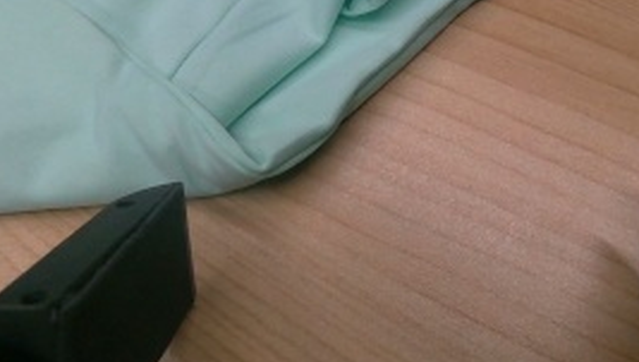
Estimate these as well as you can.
How far away does the point at <302, 53> sit from the point where this was shot? Give it in centimeters. Just the number.
12.0
What is the depth value of the point at <87, 99>? Give it in centimeters. Just the number.
11.3
Give me the range from the camera to the point at <283, 204>. Give it in centimeters. Just the number.
11.0
The point at <238, 164> — depth? Give it in centimeters. Just the number.
10.4
What's the depth of the point at <508, 209> in this frame? Give it in centimeters. Just the number.
10.5
Let me know the depth of the point at <254, 226>. Give it in centimeters. Just the number.
10.9
